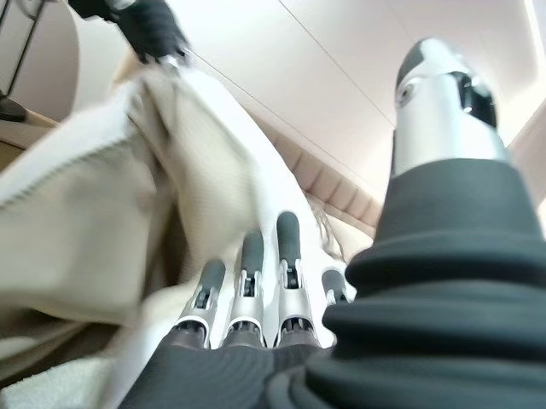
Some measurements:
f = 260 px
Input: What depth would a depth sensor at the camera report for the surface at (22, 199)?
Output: Approx. 0.238 m
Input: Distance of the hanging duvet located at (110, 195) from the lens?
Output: Approx. 0.266 m
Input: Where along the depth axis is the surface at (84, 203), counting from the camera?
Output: Approx. 0.259 m
